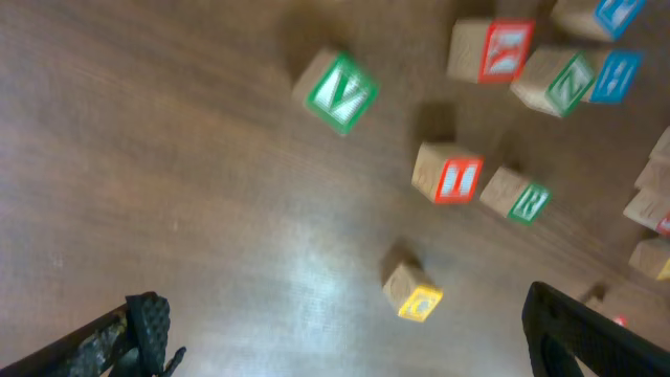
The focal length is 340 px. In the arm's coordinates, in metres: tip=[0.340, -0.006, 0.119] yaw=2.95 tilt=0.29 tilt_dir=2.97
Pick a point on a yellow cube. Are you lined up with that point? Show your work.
Yellow cube: pixel (412, 292)
Going straight down, the gripper lands at: (272, 154)
Gap right in the image ≈ 0.095 m
Gap up in the image ≈ -0.112 m
Image right, in the arm's axes = (cos(yaw), sin(yaw)) = (cos(2.95), sin(2.95)) = (-0.982, 0.190)
Image up, in the arm's axes = (-sin(yaw), cos(yaw)) = (-0.190, -0.982)
Move = gap right · image right + gap up · image up = 0.095 · (-0.982, 0.190) + (-0.112) · (-0.190, -0.982) = (-0.072, 0.128) m
Goal = tip + move = (0.340, -0.006) + (-0.072, 0.128) = (0.268, 0.122) m
Length of the move = √((-0.072)² + 0.128²) = 0.147 m
Lined up (within 0.02 m)? 0.147 ≥ 0.02, so no
